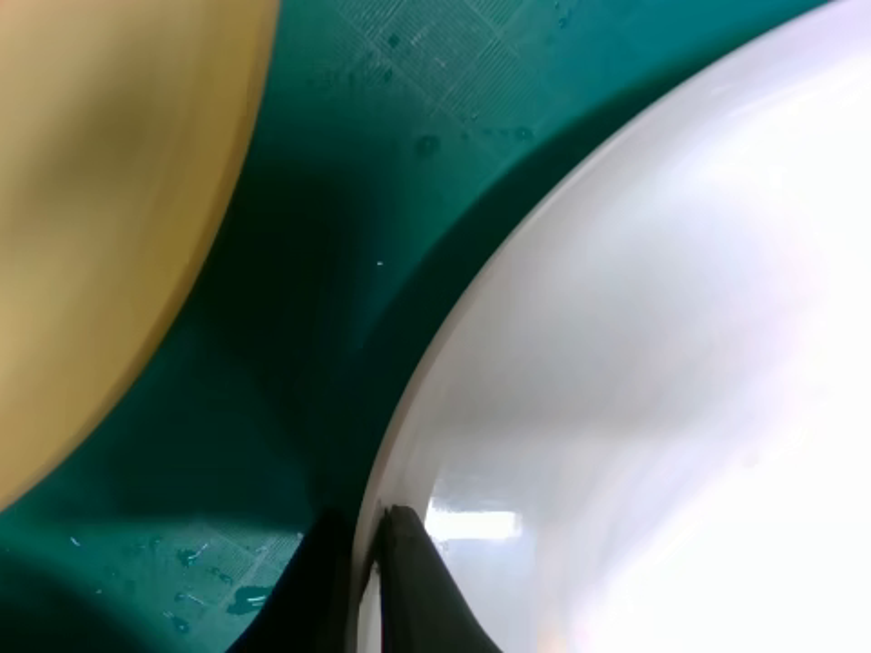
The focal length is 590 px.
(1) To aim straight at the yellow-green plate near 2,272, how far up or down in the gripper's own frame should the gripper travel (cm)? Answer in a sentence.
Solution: In the gripper's frame, the yellow-green plate near 2,272's up/down displacement from the approach line is 4.3 centimeters up.
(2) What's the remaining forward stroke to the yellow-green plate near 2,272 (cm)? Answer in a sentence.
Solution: The fingertips would draw level with the yellow-green plate near 2,272 after a forward move of 0.7 centimeters.
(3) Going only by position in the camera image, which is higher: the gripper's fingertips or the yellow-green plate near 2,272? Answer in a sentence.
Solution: In the camera image, the yellow-green plate near 2,272 appears higher than the gripper's fingertips.
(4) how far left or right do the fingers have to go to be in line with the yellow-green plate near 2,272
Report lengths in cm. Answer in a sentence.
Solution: The lateral move that lines the hand up with the yellow-green plate near 2,272 is 5.1 centimeters left.
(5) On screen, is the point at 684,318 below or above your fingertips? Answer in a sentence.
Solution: The point at 684,318 appears above the fingertips in the photo.
